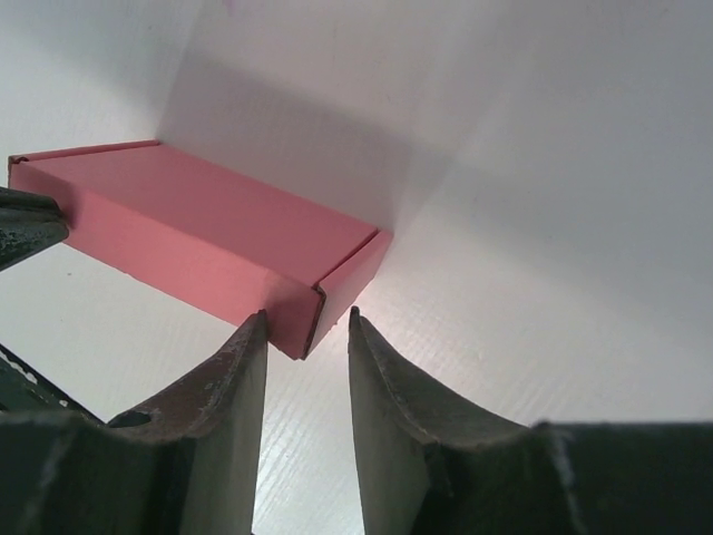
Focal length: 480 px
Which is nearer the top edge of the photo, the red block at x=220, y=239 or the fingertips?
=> The red block at x=220, y=239 is nearer the top of the photo than the fingertips.
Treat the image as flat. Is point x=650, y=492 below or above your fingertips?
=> In the image, point x=650, y=492 is below the fingertips.
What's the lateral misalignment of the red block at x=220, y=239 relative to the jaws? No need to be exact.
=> 0.03 m to the left, more or less.
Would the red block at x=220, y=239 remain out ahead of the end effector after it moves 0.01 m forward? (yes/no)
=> yes
